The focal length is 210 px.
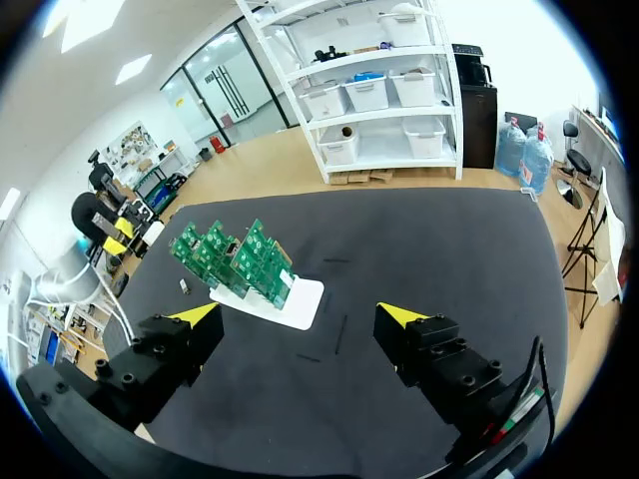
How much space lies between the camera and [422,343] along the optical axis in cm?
6.3

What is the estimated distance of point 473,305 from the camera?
0.197 metres

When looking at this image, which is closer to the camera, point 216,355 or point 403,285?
point 403,285

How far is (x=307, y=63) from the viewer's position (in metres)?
1.413

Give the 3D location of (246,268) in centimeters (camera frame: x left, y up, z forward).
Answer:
(6.5, -4.0, 22.3)

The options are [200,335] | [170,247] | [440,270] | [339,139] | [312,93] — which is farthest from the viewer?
[339,139]

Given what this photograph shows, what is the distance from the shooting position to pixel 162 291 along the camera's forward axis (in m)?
0.464

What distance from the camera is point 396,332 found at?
3.20 inches

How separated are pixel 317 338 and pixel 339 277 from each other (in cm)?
9.9

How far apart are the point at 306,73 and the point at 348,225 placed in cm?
123.5

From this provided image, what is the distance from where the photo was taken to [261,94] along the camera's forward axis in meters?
2.996

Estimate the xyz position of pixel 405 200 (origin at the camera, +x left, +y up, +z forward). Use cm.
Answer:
(-19.1, 6.1, 36.7)

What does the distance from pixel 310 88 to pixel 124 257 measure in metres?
3.894

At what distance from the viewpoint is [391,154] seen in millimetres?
1462

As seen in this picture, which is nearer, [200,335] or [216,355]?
[200,335]

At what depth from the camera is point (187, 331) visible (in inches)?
2.56

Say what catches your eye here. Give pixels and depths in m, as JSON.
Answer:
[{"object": "white stand", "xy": [297, 298], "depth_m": 0.314}]

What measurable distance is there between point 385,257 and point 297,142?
2800 mm
